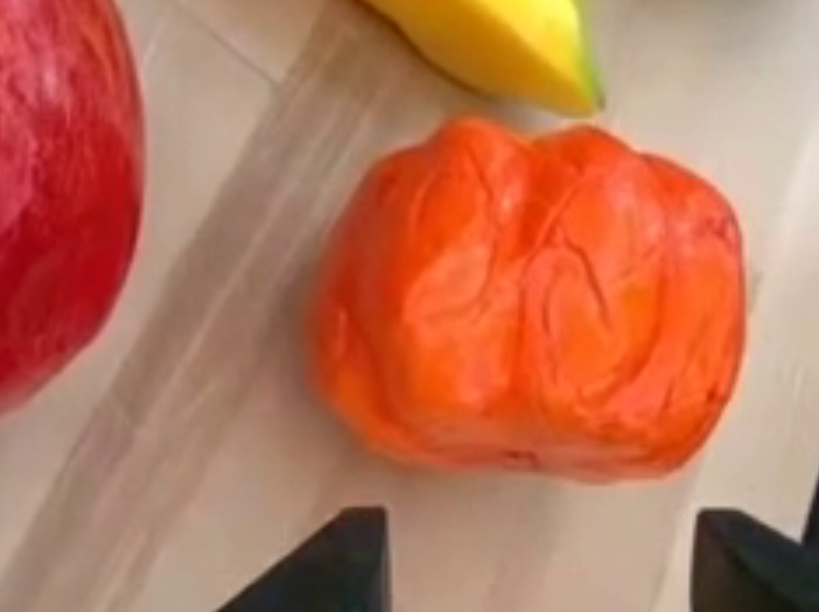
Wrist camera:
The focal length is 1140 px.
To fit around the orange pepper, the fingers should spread 70mm.
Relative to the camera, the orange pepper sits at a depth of 173mm.
